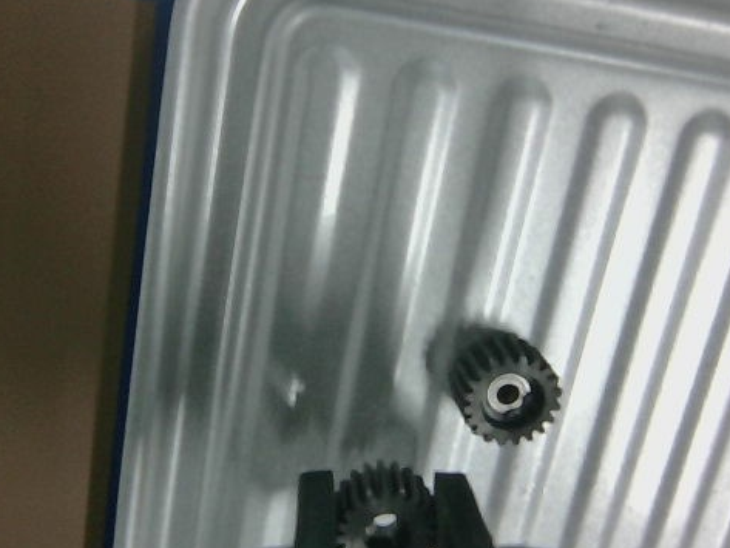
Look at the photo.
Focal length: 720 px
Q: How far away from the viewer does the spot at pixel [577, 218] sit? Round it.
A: 6in
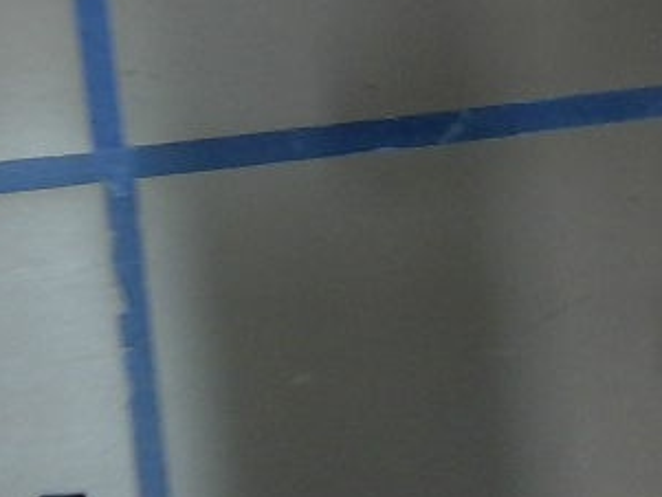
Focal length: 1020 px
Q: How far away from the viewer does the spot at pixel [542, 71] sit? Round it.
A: 11in
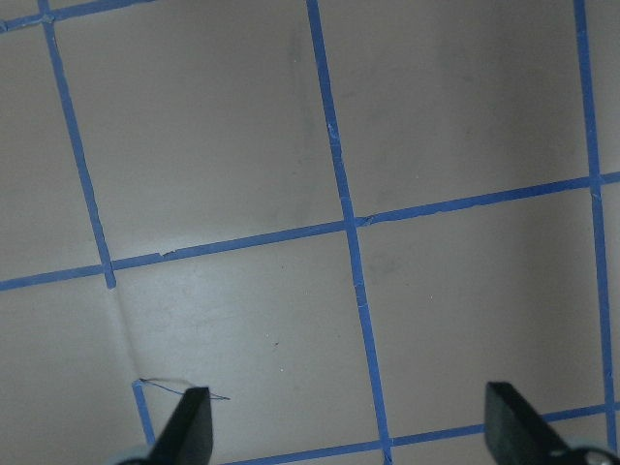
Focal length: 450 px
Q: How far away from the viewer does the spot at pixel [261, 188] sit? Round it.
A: 17in
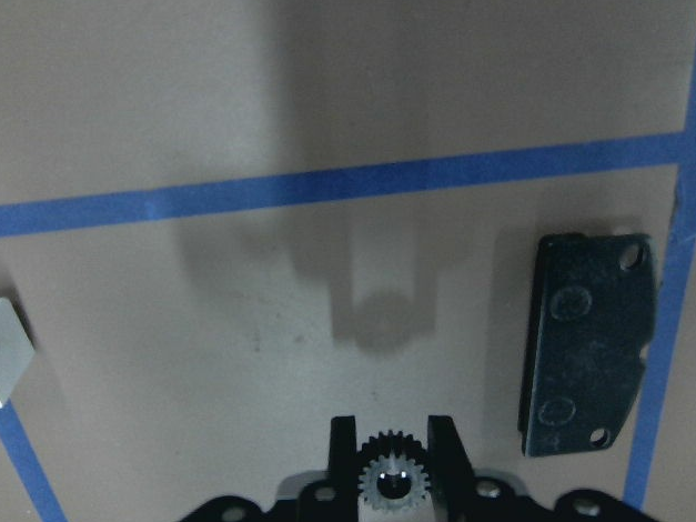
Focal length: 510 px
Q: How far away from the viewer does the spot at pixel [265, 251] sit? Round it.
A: 7in
